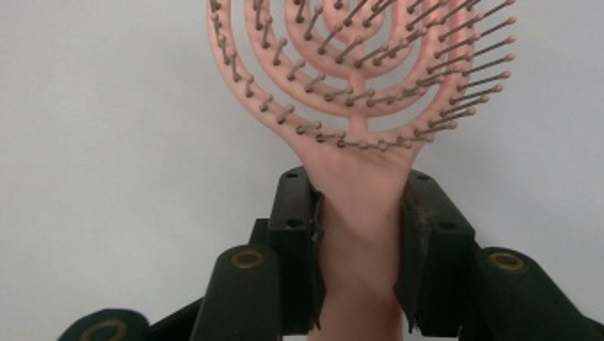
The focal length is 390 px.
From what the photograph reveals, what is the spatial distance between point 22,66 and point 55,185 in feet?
0.233

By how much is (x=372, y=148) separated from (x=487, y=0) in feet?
0.629

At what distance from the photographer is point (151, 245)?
17.9 centimetres

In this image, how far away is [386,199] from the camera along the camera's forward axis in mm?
83

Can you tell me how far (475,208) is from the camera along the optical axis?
0.184 meters

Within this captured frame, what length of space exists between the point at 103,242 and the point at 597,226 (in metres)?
0.235

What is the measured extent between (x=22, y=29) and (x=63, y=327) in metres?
0.159

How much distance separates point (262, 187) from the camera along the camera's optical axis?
187mm

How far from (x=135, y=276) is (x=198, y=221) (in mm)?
36

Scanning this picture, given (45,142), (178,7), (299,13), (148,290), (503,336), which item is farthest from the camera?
(178,7)

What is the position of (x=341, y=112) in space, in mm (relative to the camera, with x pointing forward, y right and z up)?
(81, 8, 12)

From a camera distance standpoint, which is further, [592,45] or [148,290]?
[592,45]

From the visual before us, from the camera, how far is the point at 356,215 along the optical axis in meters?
0.083

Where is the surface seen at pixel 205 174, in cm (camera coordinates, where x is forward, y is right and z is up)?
(18.9, -4.7, -0.2)

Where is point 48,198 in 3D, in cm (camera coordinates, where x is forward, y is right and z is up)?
(18.5, -12.0, -1.3)

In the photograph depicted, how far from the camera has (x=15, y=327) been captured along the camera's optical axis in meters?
0.168

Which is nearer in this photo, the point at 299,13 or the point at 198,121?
the point at 299,13

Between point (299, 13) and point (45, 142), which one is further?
point (45, 142)

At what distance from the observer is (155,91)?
0.665ft

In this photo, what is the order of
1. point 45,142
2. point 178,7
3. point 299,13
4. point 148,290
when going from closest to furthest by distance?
1. point 299,13
2. point 148,290
3. point 45,142
4. point 178,7

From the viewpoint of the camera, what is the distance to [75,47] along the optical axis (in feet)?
0.691

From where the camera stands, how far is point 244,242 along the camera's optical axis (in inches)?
7.05

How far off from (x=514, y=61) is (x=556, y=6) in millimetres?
49
